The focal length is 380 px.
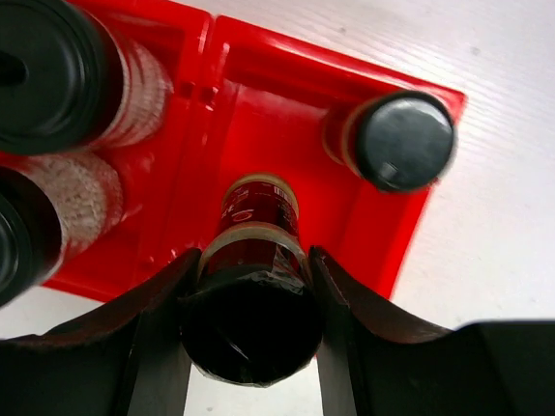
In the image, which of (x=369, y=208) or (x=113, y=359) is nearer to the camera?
(x=113, y=359)

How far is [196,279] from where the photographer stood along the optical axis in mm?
123

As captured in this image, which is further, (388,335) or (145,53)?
(145,53)

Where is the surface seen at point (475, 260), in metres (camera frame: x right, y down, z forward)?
(0.143, 0.038, 0.278)

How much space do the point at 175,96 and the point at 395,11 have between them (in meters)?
0.157

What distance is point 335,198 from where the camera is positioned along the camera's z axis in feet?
0.860

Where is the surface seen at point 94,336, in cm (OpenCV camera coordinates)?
(-3.2, 2.2, 6.5)

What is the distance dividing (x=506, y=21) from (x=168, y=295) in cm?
26.7

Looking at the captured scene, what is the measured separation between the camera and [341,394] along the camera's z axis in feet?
0.265

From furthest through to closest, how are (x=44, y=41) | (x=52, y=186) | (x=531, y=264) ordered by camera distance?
(x=531, y=264), (x=52, y=186), (x=44, y=41)

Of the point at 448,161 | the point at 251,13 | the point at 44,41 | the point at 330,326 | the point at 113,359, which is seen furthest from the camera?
the point at 251,13

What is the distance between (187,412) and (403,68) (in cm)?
29.9

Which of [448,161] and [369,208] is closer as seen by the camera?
[448,161]

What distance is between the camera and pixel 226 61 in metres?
0.168

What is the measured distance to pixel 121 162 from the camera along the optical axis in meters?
0.251

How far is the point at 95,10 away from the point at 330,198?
0.564 feet

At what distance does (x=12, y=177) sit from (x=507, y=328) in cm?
18.5

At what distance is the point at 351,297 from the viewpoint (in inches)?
3.65

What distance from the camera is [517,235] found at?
10.82 inches

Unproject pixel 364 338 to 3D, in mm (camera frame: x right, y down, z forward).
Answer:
(15, 22, 64)

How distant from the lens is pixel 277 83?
9.36 inches

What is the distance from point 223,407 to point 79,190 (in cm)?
20.2

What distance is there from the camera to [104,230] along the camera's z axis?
23.4 centimetres
